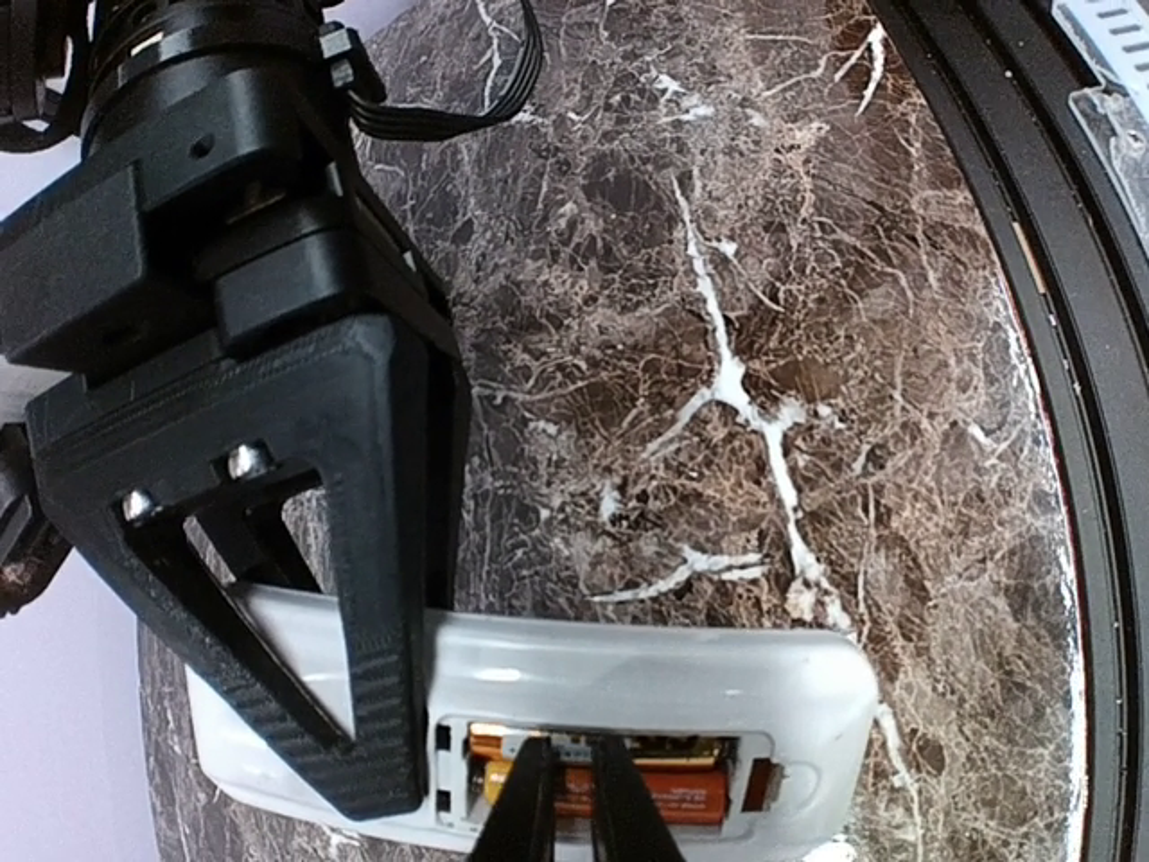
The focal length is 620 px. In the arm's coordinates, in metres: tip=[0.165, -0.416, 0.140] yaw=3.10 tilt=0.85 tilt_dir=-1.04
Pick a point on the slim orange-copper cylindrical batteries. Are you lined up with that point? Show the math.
Slim orange-copper cylindrical batteries: at (674, 787)
Where the gripper would land, going straight down: (766, 666)
Gap right in the image ≈ 0.013 m (measured parallel to the ground, though from here the point appears left of the landing spot)
Gap up in the image ≈ -0.006 m
Image right, in the arm's axes = (cos(yaw), sin(yaw)) = (cos(3.10), sin(3.10)) = (-0.999, 0.042)
Image up, in the arm's axes = (-sin(yaw), cos(yaw)) = (-0.042, -0.999)
Move = gap right * image right + gap up * image up = 0.013 * (-0.999, 0.042) + (-0.006) * (-0.042, -0.999) = (-0.013, 0.007) m
New position = tip + move = (0.165, -0.416) + (-0.013, 0.007) = (0.152, -0.409) m
Distance to move = sqrt((-0.013)^2 + 0.007^2) = 0.015 m
Lined up (within 0.02 m)? 0.015 < 0.02, so yes
